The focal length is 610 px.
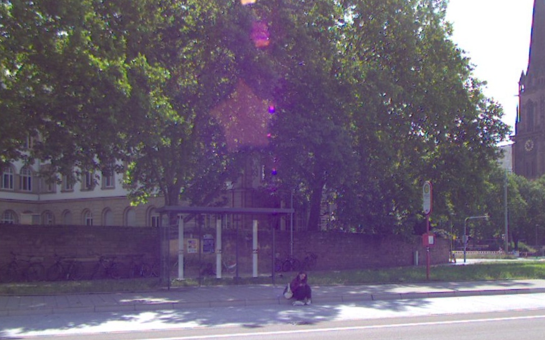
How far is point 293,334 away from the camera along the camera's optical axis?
10535 mm

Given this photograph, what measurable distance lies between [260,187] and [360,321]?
31.7 metres

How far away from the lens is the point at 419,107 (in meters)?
35.4

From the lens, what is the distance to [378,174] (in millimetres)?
40168

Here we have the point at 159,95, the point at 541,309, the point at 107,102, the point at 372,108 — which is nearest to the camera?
the point at 541,309

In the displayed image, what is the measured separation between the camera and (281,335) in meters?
10.4

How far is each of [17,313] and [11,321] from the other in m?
1.16

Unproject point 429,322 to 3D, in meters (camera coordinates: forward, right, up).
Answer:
(11.99, 3.14, -2.95)

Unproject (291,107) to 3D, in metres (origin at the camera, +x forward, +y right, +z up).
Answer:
(32.27, 1.01, 3.10)

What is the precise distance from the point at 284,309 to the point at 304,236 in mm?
21592

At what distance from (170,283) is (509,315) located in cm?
1105

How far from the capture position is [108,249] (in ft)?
88.2

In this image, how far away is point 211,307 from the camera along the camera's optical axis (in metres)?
15.1

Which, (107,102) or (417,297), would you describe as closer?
(417,297)

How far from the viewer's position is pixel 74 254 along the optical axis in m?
25.8

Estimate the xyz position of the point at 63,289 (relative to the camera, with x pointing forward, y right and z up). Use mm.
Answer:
(17613, -6096, -3344)

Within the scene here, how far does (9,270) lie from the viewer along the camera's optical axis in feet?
78.2

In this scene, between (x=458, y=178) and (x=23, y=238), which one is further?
(x=458, y=178)

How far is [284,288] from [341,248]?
23.1 m

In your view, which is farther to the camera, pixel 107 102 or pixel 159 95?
pixel 159 95

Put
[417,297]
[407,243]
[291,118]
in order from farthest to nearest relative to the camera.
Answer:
[407,243]
[291,118]
[417,297]

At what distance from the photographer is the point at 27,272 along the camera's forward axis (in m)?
23.9

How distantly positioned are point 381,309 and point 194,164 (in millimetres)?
23453
